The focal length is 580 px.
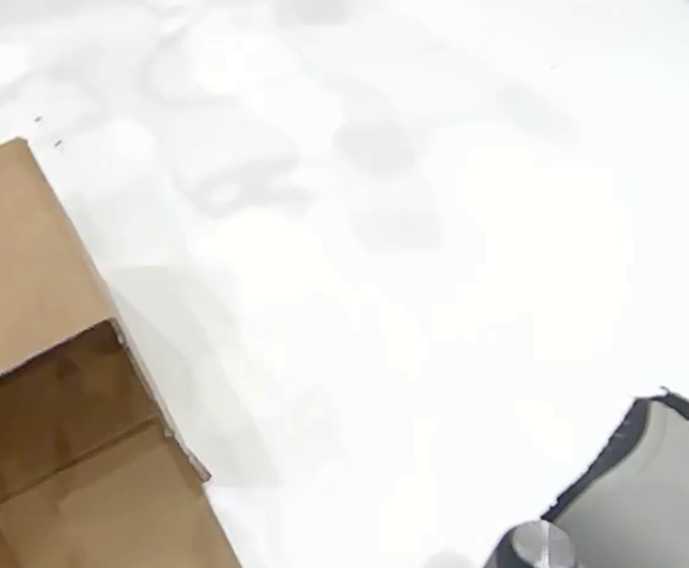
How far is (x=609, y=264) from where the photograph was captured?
274 millimetres

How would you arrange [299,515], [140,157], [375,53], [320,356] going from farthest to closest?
[375,53] > [140,157] > [320,356] > [299,515]

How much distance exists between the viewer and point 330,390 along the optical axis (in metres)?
0.239

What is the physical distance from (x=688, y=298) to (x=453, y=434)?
4.79 inches

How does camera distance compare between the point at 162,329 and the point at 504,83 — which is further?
the point at 504,83

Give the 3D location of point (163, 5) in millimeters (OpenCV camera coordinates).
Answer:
(-107, -166, 348)

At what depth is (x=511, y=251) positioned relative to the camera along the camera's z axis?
275mm

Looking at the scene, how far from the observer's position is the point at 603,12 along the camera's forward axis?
35.0 cm

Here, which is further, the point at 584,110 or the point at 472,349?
the point at 584,110

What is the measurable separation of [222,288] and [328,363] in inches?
2.34

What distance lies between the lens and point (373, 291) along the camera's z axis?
0.859ft

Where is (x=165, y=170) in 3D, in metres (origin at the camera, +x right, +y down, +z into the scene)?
(-0.090, -0.059, 0.290)

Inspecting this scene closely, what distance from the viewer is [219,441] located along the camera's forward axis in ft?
0.740

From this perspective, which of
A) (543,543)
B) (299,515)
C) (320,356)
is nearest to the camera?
(543,543)

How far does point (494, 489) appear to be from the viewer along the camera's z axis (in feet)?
0.732

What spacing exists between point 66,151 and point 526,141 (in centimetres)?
23.2

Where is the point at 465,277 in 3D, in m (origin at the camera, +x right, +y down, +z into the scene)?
(0.052, -0.003, 0.267)

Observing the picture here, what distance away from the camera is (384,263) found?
0.269 meters

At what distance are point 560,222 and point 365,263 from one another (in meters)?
0.092

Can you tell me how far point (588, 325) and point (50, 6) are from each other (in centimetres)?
34.9

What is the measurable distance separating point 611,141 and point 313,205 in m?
0.148

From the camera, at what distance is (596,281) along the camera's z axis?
0.884ft
